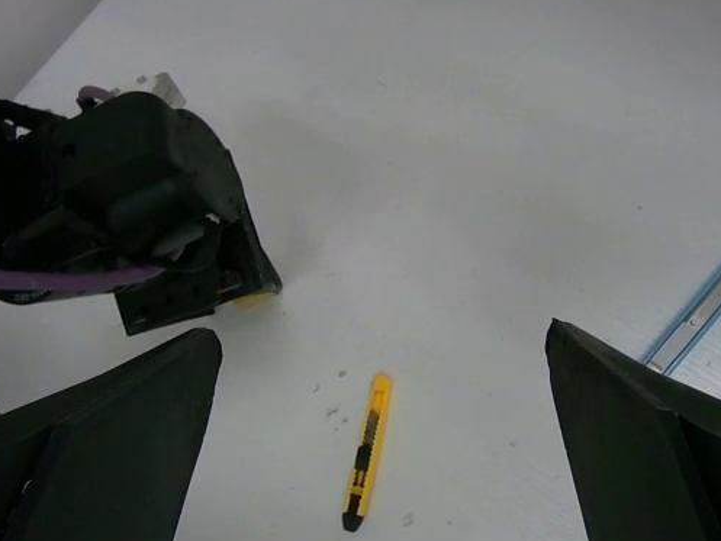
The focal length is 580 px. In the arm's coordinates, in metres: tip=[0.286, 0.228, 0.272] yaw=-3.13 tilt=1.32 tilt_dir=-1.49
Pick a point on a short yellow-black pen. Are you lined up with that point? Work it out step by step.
Short yellow-black pen: at (367, 451)
Spot straight below the gripper: (500, 453)
Gap right in the picture ~ -0.087 m
Gap up in the picture ~ 0.003 m
Picture right, in the arm's axes = (cos(yaw), sin(yaw)) = (cos(-3.13), sin(-3.13)) = (-1.000, -0.012)
Picture up, in the arm's axes = (-sin(yaw), cos(yaw)) = (0.012, -1.000)
Move = gap right * picture right + gap up * picture up = -0.087 * (-1.000, -0.012) + 0.003 * (0.012, -1.000) = (0.087, -0.002) m
Goal = tip + move = (0.286, 0.228) + (0.087, -0.002) = (0.373, 0.226) m
Length of the move = sqrt(0.087**2 + (-0.002)**2) = 0.087 m
Lined up (within 0.02 m)? 0.087 >= 0.02, so no
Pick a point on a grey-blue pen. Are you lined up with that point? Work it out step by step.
Grey-blue pen: at (708, 303)
Spot straight below the gripper: (500, 453)
Gap right in the picture ~ 0.137 m
Gap up in the picture ~ 0.082 m
Picture right, in the arm's axes = (cos(yaw), sin(yaw)) = (cos(-3.13), sin(-3.13)) = (-1.000, -0.012)
Picture up, in the arm's axes = (-sin(yaw), cos(yaw)) = (0.012, -1.000)
Move = gap right * picture right + gap up * picture up = 0.137 * (-1.000, -0.012) + 0.082 * (0.012, -1.000) = (-0.136, -0.084) m
Goal = tip + move = (0.286, 0.228) + (-0.136, -0.084) = (0.150, 0.144) m
Length of the move = sqrt((-0.136)**2 + (-0.084)**2) = 0.160 m
Lined up (within 0.02 m)? 0.160 >= 0.02, so no
